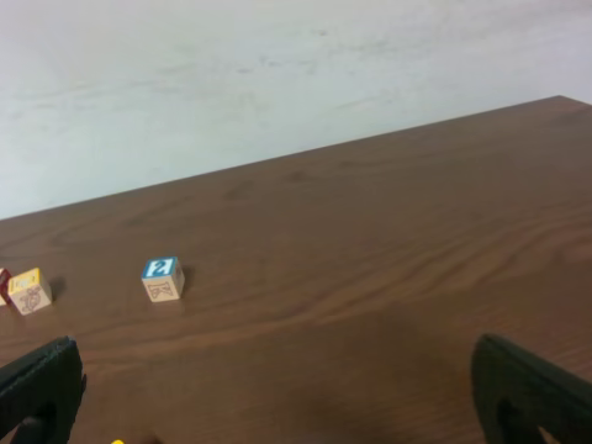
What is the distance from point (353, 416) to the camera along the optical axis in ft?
0.855

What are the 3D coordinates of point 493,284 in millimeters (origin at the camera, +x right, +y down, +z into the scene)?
(164, 52, 343)

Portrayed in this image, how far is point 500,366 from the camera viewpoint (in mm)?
85

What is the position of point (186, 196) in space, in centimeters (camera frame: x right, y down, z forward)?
(-15.4, -3.5, 55.4)

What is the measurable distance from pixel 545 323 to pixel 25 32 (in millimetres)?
656

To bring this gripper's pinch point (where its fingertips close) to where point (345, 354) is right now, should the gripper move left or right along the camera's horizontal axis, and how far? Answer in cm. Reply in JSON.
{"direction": "right", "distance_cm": 4.3}

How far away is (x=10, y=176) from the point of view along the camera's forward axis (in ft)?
1.922

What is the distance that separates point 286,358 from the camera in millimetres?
305

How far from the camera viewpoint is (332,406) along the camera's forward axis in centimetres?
26.8

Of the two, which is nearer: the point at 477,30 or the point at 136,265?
the point at 136,265

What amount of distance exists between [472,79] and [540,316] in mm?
451

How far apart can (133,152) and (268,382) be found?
1.469 feet

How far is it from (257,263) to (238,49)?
0.323 meters

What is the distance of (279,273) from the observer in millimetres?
390

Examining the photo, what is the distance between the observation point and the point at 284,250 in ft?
1.373

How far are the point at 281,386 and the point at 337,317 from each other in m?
0.076

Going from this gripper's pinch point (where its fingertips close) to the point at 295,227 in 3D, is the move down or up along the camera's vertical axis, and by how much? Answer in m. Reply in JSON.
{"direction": "up", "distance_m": 0.028}

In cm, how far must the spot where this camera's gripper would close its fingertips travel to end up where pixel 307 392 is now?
20.3

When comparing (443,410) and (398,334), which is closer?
(443,410)

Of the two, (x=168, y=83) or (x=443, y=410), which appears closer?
(x=443, y=410)

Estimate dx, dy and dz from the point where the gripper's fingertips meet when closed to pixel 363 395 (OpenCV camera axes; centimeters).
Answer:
(5.1, 8.2, 17.8)

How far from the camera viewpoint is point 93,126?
22.50 inches

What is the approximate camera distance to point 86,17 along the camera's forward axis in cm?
50.3

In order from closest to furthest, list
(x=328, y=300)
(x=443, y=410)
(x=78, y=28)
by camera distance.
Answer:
1. (x=443, y=410)
2. (x=328, y=300)
3. (x=78, y=28)

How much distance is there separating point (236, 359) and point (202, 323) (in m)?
0.053

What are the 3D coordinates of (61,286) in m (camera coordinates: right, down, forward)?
(-0.255, 0.070, 0.417)

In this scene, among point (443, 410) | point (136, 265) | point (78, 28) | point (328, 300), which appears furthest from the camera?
point (78, 28)
